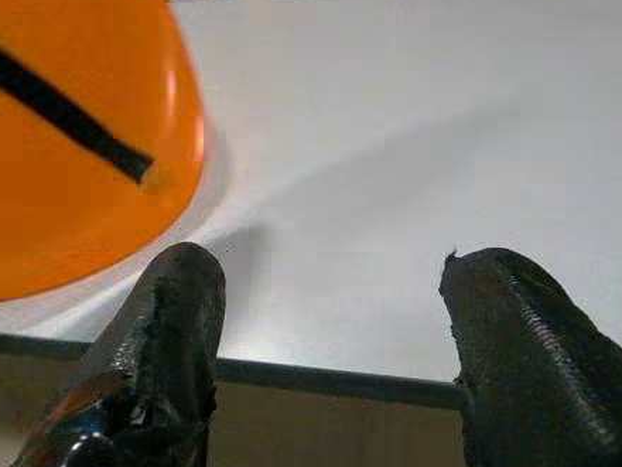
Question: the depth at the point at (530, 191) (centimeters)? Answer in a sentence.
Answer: The point at (530, 191) appears at a camera distance of 29.1 cm.

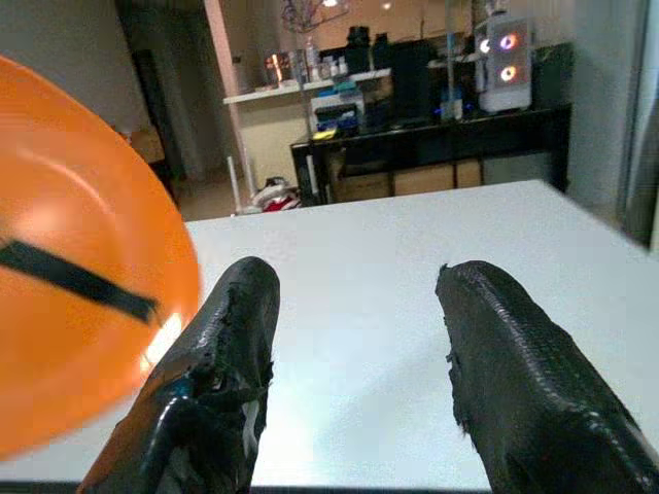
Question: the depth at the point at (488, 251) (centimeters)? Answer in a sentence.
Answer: The point at (488, 251) appears at a camera distance of 54.1 cm.

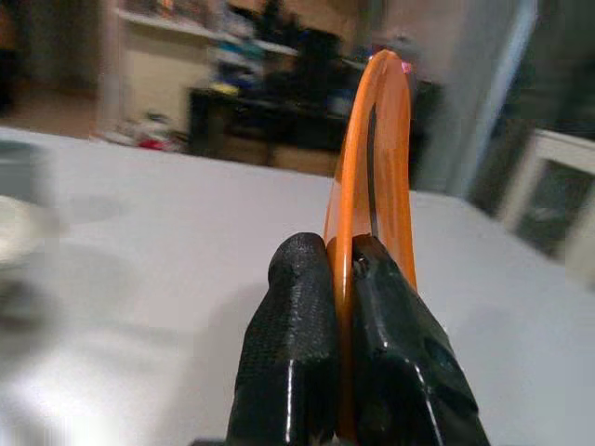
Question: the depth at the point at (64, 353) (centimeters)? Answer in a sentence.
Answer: The point at (64, 353) appears at a camera distance of 26.2 cm.

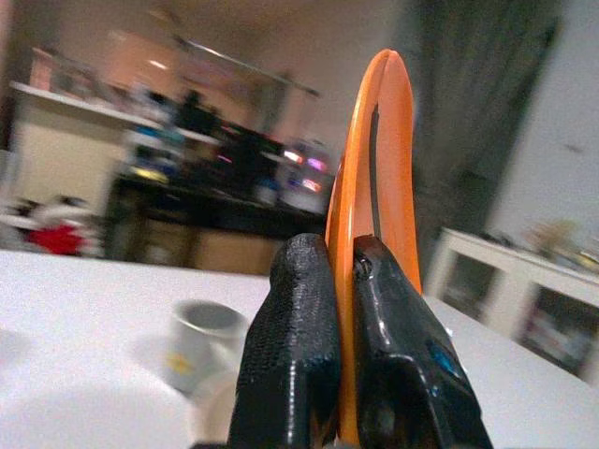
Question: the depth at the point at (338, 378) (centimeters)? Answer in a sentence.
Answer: The point at (338, 378) appears at a camera distance of 5.9 cm.

